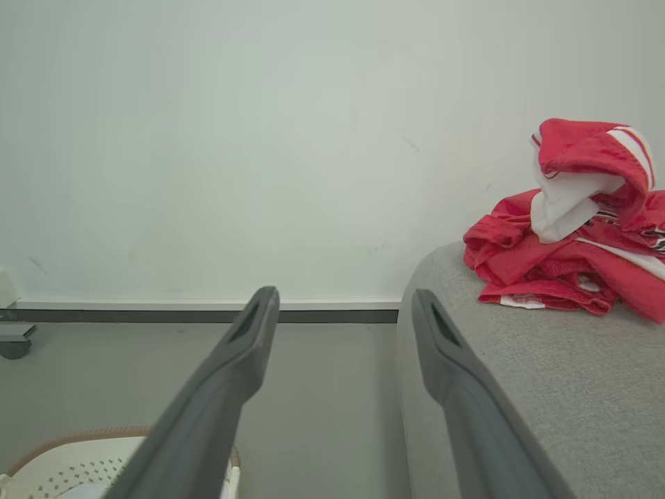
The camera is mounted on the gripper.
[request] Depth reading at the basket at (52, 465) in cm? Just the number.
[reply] 41.6
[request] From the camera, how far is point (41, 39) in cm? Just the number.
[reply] 61.9
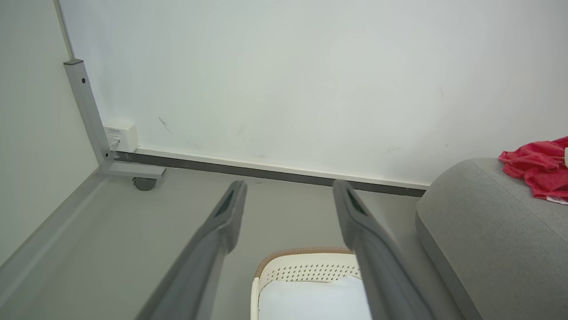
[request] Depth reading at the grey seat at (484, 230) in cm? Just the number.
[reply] 47.0
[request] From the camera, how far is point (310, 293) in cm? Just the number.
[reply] 49.2
